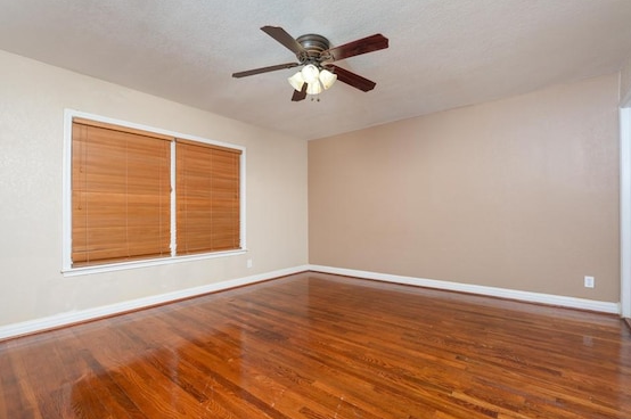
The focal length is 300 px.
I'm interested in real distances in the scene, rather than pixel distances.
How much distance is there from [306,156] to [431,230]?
9.37 ft

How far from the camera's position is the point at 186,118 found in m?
4.22

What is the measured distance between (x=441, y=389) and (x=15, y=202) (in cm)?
398

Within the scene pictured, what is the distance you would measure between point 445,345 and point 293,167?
13.6 ft

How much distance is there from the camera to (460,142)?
4.42 m

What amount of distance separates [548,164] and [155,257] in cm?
506

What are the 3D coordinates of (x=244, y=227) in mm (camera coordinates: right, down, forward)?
(-1173, 289, 4983)

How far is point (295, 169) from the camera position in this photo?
19.7 feet

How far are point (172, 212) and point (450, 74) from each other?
380 cm

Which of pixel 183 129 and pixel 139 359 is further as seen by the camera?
pixel 183 129

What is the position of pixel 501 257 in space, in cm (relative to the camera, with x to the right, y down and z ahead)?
(246, 64, 409)

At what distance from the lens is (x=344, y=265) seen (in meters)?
5.66

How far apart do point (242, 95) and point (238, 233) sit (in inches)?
86.0

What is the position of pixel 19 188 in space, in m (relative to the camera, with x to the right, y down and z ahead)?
(-2.85, -0.20, 2.88)

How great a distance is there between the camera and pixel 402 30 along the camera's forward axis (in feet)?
8.30

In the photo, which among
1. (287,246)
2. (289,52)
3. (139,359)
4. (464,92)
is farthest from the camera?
(287,246)

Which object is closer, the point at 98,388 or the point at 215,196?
the point at 98,388

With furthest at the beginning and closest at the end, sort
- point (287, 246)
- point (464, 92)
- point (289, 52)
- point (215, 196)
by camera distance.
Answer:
point (287, 246) → point (215, 196) → point (464, 92) → point (289, 52)

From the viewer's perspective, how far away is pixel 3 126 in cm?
279

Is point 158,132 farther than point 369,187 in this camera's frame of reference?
No

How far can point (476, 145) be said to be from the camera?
4303 millimetres

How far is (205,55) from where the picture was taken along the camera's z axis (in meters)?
2.87

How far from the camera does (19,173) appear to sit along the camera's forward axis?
2.88 meters
